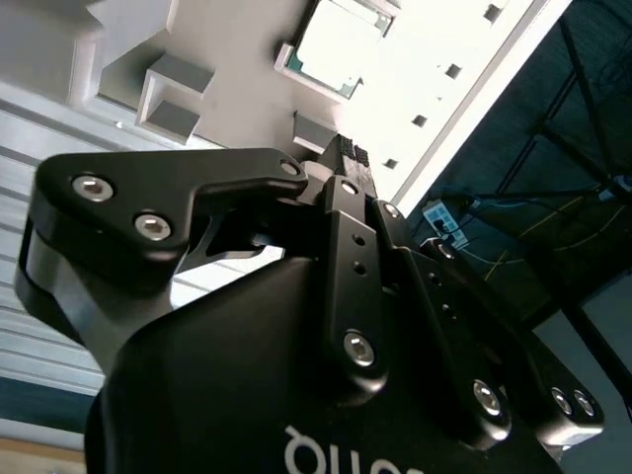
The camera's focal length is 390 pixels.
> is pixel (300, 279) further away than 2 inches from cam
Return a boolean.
True
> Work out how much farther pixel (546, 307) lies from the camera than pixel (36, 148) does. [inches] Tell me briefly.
51.2 inches.
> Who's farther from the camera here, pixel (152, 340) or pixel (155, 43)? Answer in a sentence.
Pixel (155, 43) sits farther back.
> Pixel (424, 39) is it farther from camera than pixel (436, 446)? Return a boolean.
True
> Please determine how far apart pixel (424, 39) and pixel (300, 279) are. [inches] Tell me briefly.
Around 9.1 inches, point to point.
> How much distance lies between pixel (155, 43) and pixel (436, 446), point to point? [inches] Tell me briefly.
10.7 inches
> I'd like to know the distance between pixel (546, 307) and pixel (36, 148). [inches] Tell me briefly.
Estimated: 70.5 inches.
